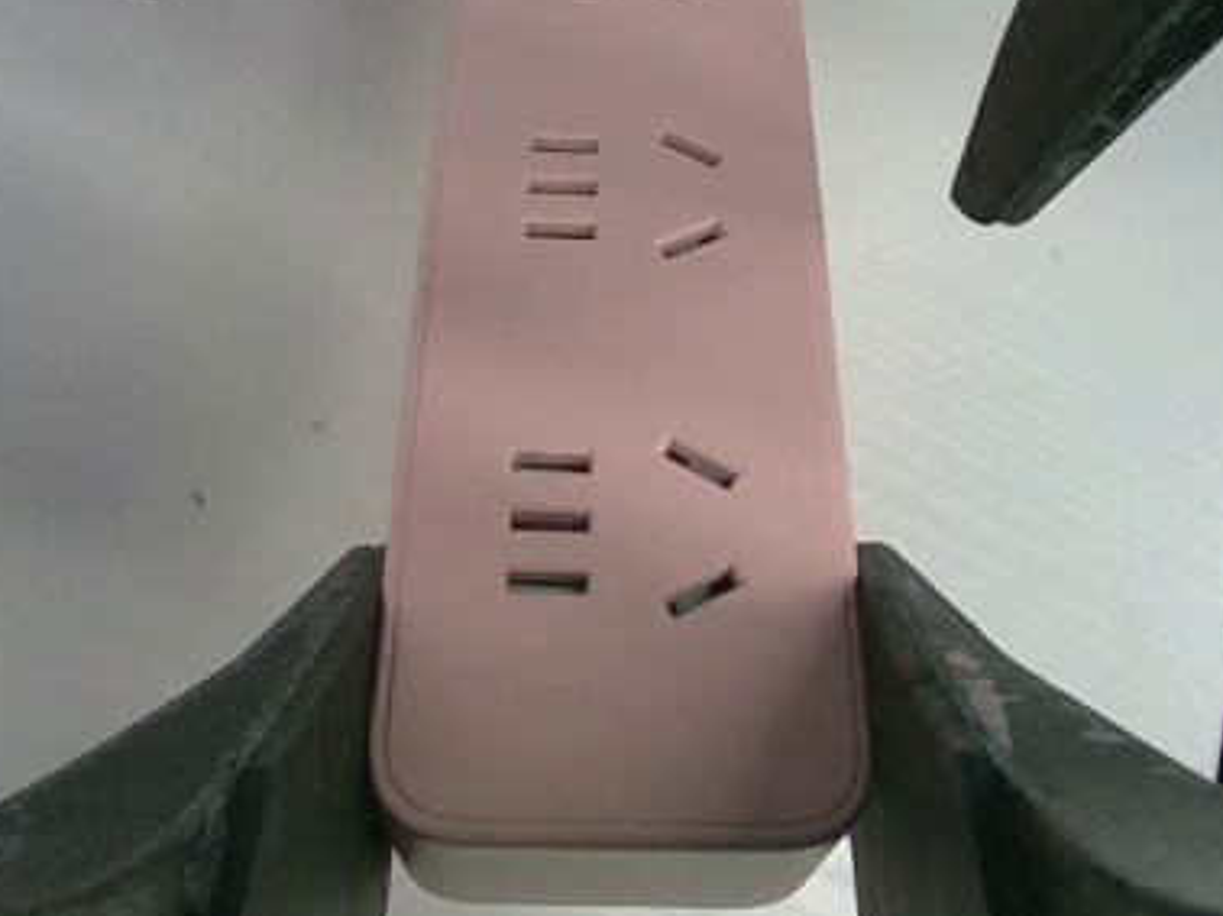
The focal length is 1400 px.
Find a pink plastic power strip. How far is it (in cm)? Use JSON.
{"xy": [619, 671], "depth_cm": 12.1}
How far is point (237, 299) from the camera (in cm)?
21.4
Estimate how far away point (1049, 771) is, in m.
0.087
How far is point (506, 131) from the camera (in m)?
0.155
